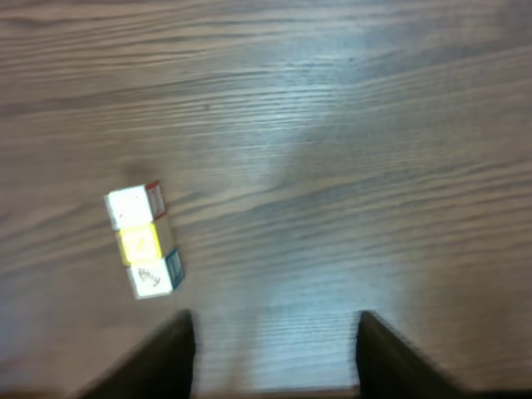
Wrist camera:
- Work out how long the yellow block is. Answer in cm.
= 4.0
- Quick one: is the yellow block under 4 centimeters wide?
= Yes
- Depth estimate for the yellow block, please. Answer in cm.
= 28.5
